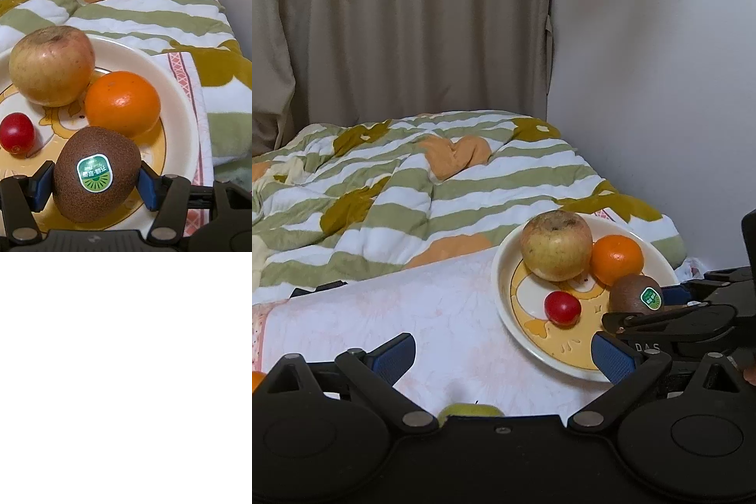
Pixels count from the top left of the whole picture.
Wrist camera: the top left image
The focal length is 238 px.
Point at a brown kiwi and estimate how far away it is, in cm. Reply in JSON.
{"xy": [96, 174], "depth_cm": 11.5}
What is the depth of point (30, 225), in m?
0.063
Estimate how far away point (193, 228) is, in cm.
14.3
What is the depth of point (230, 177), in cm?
41.9
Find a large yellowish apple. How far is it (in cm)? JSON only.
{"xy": [52, 66], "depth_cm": 16.9}
